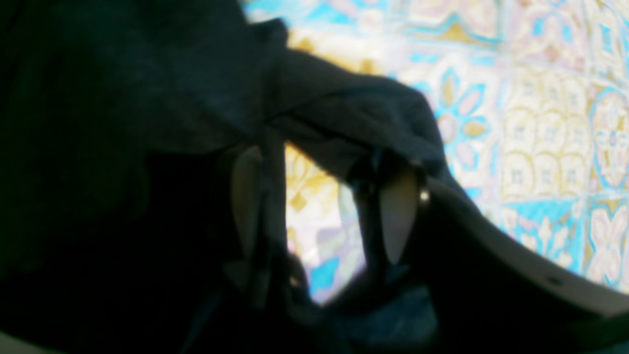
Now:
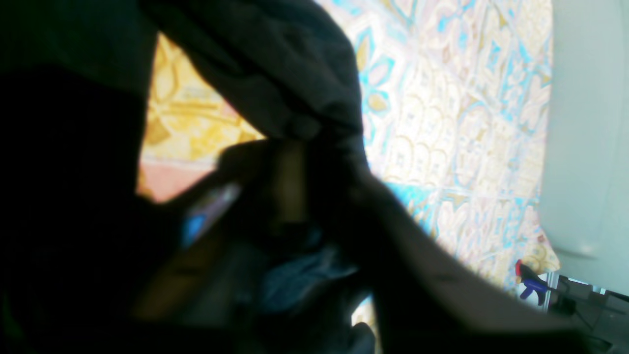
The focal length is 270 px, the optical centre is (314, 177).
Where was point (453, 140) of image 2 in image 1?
[589, 138]
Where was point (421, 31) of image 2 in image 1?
[512, 43]
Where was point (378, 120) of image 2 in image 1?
[479, 144]
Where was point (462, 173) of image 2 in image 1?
[610, 172]
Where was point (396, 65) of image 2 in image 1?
[488, 87]
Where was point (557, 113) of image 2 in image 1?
out of view
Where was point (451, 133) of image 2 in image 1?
[582, 131]
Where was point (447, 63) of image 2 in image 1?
[555, 60]
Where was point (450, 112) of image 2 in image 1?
[574, 109]
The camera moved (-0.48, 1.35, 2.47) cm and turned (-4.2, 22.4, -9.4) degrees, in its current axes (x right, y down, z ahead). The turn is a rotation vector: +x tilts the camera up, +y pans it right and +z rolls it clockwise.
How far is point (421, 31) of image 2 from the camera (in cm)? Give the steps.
In image 1: (512, 43)
Lens distortion: small
With the camera's turn undone = (512, 43) rotated by (4.2, -22.4, 9.4) degrees = (401, 67)
Shift in y = 67 - 31 = 36 px
Pixels from centre = 67 - 177 = -110 px
Depth = (focal length * move down - pixels from centre * move ahead) / shift = (270 * 1.35 - (-110) * 2.47) / 36 = (364.5 - (-271.7)) / 36 = 636.2 / 36 = 17.7 cm
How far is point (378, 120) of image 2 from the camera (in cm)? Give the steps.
In image 1: (479, 144)
Lens distortion: small
With the camera's turn undone = (479, 144) rotated by (4.2, -22.4, 9.4) degrees = (362, 146)
Shift in y = 146 - 120 = 26 px
Pixels from centre = 146 - 177 = -31 px
Depth = (focal length * move down - pixels from centre * move ahead) / shift = (270 * 1.35 - (-31) * 2.47) / 26 = (364.5 - (-76.57)) / 26 = 441.07 / 26 = 17.0 cm
